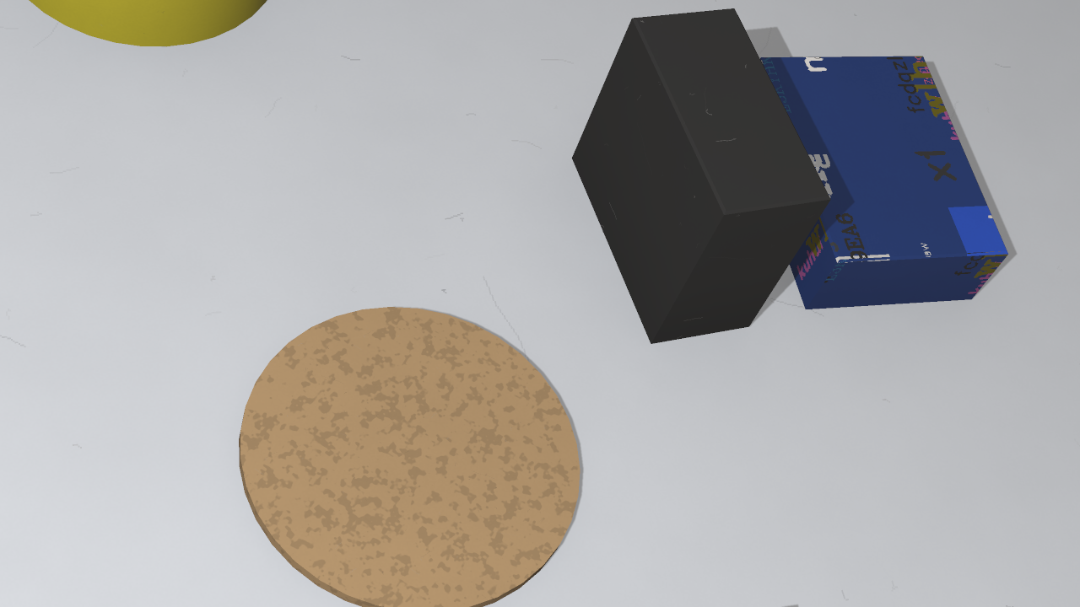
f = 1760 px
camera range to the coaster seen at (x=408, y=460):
20.9 in
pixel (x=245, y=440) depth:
20.5 in
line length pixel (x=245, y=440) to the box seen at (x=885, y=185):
9.4 in
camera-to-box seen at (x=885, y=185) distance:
24.0 in
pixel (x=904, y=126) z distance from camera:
24.7 in
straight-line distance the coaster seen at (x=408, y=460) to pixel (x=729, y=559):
4.1 in
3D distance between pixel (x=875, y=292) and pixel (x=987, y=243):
1.6 in
